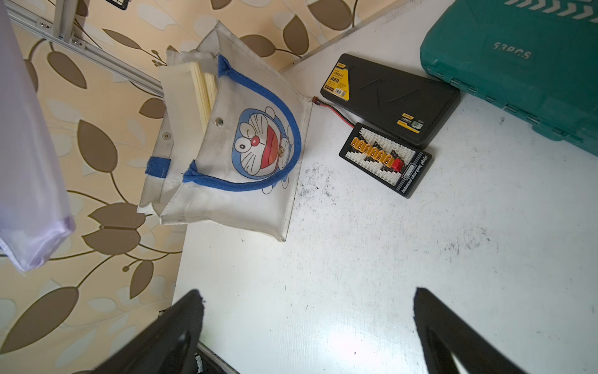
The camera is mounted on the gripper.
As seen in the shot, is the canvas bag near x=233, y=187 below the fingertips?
no

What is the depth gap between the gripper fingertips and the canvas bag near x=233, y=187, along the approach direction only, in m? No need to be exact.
0.22 meters

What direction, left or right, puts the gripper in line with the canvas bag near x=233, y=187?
left

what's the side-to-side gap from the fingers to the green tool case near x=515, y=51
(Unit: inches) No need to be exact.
right by 9 inches

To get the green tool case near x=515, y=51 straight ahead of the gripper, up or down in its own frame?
up

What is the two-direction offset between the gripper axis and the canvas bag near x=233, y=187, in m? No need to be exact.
left by 0.11 meters, then down by 0.06 meters

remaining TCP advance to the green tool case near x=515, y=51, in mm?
207 millimeters

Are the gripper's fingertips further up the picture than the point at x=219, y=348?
yes

